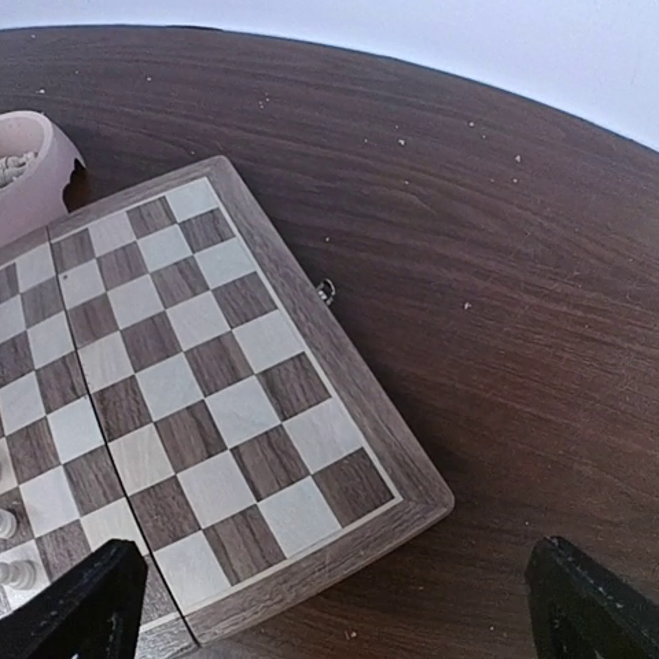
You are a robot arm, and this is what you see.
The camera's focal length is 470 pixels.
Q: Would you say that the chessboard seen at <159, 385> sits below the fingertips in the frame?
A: No
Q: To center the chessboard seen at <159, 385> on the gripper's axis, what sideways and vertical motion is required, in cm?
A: Left by 9.3 cm / down by 3.7 cm
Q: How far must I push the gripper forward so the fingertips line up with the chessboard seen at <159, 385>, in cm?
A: About 14.1 cm
